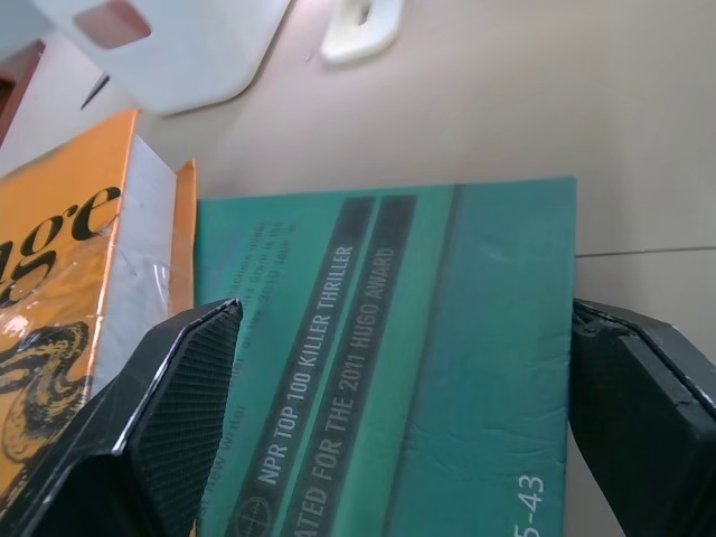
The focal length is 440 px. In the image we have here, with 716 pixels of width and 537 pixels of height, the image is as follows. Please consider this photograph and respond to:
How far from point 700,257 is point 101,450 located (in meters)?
0.136

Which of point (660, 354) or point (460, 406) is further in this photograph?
point (460, 406)

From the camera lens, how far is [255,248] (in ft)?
0.447

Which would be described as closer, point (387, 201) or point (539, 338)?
point (539, 338)

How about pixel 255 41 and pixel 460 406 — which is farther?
pixel 255 41

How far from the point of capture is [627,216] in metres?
0.124

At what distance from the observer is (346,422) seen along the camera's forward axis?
9.7 centimetres

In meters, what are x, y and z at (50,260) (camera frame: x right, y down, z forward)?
(-0.099, -0.003, 0.144)

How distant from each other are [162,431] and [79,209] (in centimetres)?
12.0

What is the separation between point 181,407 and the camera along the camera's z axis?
0.223 ft

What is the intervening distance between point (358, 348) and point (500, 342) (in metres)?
0.033

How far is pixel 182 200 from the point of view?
0.548ft

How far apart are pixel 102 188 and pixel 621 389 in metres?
0.160

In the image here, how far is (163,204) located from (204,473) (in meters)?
0.114

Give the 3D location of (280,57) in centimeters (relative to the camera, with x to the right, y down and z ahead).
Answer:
(-4.2, -12.2, 25.3)

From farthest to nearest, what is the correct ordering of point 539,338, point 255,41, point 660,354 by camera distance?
point 255,41, point 539,338, point 660,354

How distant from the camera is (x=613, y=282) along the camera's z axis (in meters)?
0.119

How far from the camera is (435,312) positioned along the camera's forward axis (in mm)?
103

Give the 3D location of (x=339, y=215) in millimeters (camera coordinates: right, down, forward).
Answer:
(-4, -16, 132)

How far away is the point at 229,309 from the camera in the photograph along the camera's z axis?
93 mm

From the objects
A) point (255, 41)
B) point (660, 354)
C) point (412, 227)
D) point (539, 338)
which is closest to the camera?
point (660, 354)

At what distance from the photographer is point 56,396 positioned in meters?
0.113

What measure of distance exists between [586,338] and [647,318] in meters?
0.010
